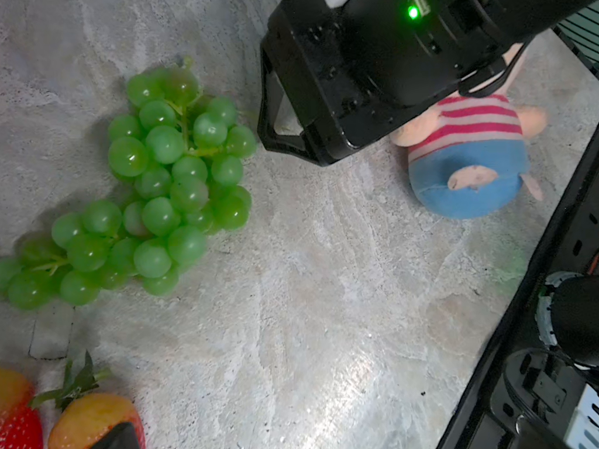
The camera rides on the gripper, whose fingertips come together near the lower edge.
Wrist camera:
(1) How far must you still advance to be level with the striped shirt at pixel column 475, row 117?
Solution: 0.195 meters
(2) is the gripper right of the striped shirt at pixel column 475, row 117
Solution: no
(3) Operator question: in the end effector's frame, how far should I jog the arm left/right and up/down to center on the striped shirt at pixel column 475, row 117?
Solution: right by 0.100 meters, up by 0.024 meters
